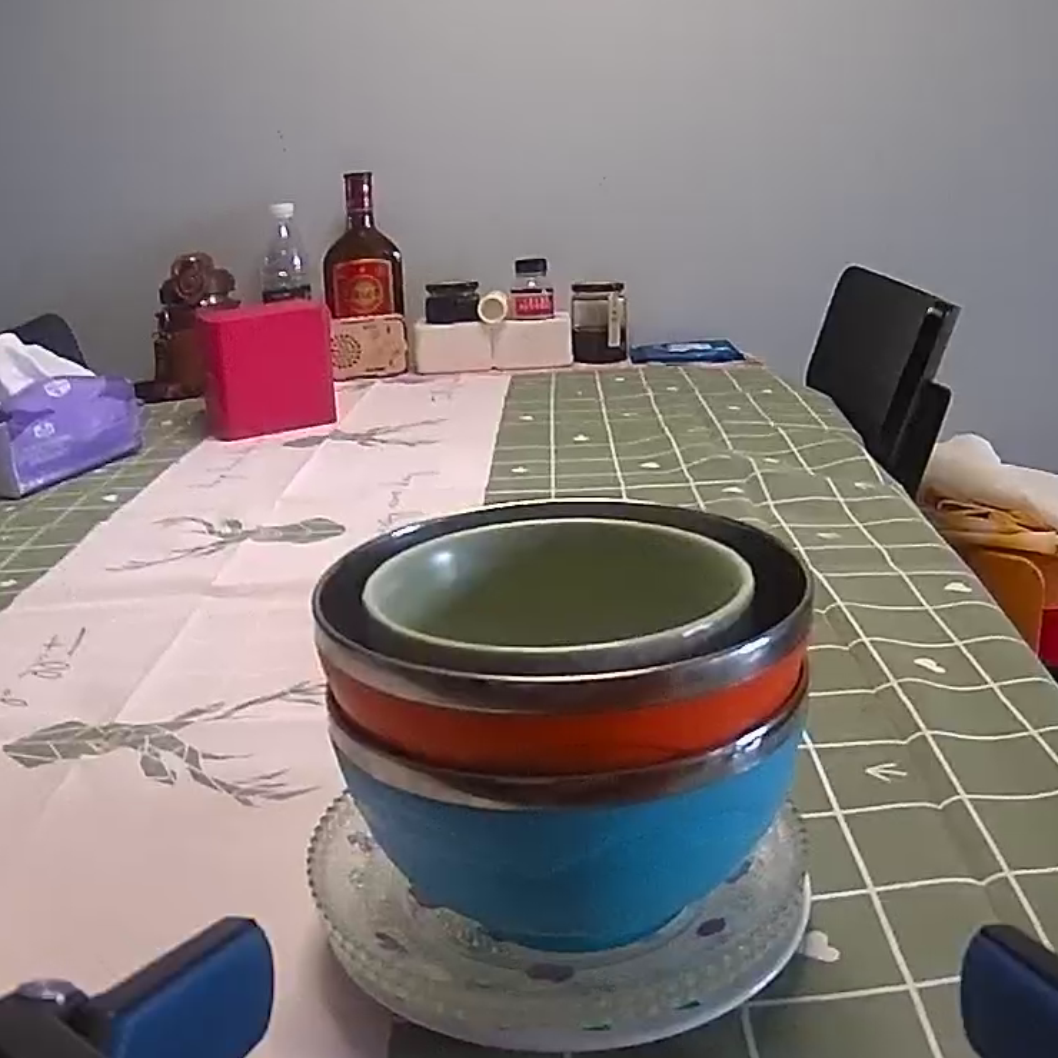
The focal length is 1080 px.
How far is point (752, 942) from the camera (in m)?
0.29
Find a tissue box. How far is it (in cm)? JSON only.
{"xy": [53, 432], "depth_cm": 84.7}
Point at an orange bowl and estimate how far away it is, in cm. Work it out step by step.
Pixel: (442, 735)
Opposite edges: (349, 718), (780, 709)
Size in pixels = √((780 - 349)² + (718 - 709)²) = 431 px
Physical size ≈ 10.1 cm
Depth = focal length × physical size / size in pixels = 1080 × 10.1 / 431 = 25.3 cm
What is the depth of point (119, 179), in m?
1.20
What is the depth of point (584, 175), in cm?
123.9
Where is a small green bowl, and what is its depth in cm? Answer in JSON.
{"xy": [602, 594], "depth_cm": 30.7}
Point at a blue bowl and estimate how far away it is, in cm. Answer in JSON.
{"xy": [562, 864], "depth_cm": 24.6}
